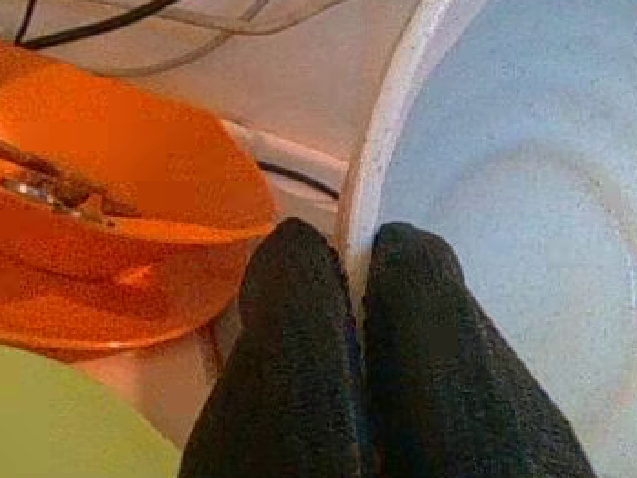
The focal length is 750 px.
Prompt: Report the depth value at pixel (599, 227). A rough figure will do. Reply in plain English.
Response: Looking through the camera, pixel (599, 227) is about 6 inches away.

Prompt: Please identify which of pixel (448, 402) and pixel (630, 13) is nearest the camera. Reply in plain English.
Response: When pixel (448, 402) and pixel (630, 13) are compared by distance to the camera, the closer is pixel (448, 402).

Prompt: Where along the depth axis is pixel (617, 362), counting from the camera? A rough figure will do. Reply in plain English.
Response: In this image, the depth of pixel (617, 362) is roughly 6 inches.

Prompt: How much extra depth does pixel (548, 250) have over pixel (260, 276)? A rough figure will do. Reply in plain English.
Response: Behind pixel (260, 276), at a greater camera distance, sits pixel (548, 250), by 3 inches.

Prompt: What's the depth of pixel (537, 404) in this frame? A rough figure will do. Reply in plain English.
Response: The range from the camera to pixel (537, 404) is 3 inches.

